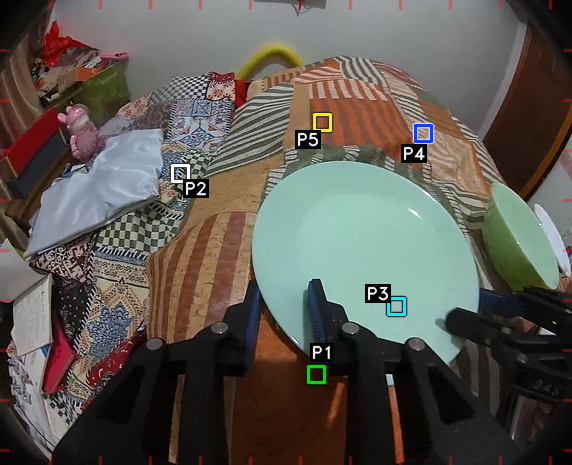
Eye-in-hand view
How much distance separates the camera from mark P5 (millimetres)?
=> Roughly 269 millimetres from the viewpoint.
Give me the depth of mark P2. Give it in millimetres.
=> It's about 424 millimetres away.
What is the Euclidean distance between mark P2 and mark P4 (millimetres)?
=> My estimate is 488 millimetres.
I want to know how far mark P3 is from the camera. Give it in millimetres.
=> Somewhere near 126 millimetres.
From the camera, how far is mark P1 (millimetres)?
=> Estimated at 96 millimetres.
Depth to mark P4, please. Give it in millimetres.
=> It's 307 millimetres away.
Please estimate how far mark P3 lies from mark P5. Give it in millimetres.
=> It's about 244 millimetres.
